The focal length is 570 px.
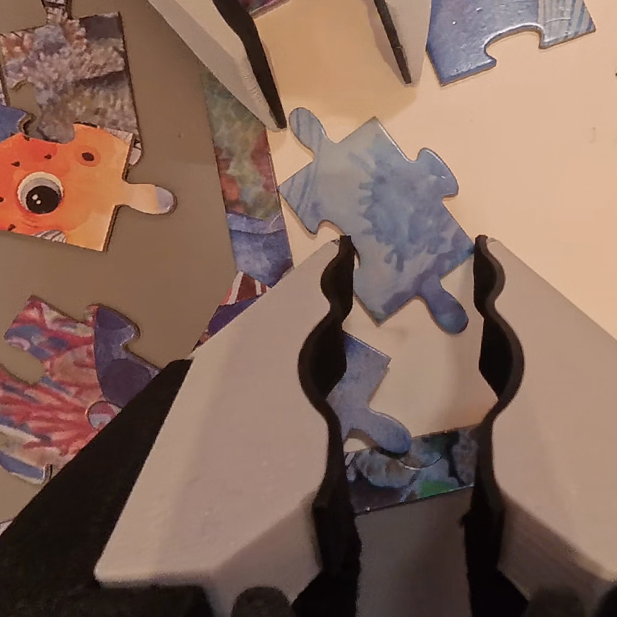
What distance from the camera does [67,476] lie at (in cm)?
8.0

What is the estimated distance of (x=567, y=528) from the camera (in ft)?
0.207

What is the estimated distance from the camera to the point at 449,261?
0.150m

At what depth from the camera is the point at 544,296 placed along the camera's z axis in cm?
10.3

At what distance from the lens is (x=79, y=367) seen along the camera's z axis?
0.550 feet

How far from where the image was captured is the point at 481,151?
151 mm

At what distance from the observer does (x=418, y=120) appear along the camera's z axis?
0.155m

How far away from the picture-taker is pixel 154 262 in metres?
0.167

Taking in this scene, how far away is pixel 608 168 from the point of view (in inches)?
5.64
